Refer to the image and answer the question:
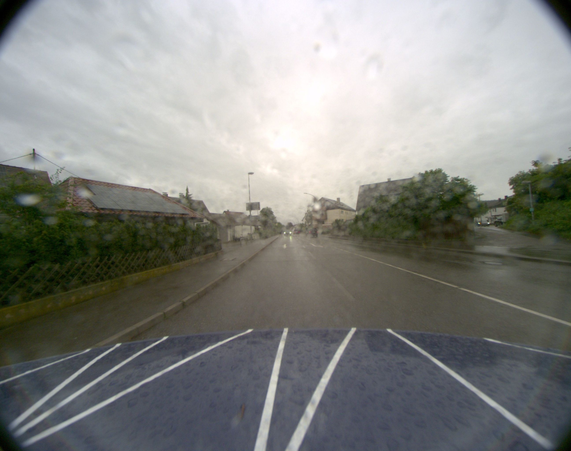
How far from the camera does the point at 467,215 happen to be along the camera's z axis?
1457 cm

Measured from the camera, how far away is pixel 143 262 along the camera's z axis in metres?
5.85

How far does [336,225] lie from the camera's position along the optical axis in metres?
34.9

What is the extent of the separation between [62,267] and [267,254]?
9.26 metres

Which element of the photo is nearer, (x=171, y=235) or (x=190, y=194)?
(x=171, y=235)

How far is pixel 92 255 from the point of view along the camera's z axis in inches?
190

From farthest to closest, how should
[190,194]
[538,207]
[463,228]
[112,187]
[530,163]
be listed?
1. [190,194]
2. [530,163]
3. [538,207]
4. [463,228]
5. [112,187]

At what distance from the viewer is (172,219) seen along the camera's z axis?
43.7 ft

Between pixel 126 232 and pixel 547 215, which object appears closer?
pixel 126 232

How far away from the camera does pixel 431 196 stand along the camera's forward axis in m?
14.2

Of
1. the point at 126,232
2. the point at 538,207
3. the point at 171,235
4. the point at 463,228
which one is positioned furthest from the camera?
the point at 538,207

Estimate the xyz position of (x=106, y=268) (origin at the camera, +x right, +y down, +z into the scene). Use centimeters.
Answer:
(-448, 101, 500)

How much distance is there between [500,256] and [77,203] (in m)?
20.2

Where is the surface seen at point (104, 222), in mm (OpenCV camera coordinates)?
(-9636, -276, 10613)

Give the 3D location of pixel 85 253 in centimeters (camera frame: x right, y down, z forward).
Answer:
(-467, 59, 467)

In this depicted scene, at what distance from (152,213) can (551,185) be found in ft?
100.0

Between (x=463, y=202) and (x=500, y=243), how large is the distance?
325cm

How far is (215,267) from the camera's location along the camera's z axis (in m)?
8.37

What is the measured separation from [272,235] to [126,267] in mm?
36629

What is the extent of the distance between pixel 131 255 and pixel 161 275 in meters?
1.06

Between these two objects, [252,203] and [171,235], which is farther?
[252,203]

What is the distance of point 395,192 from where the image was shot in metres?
30.4

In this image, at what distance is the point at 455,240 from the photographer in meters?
14.3
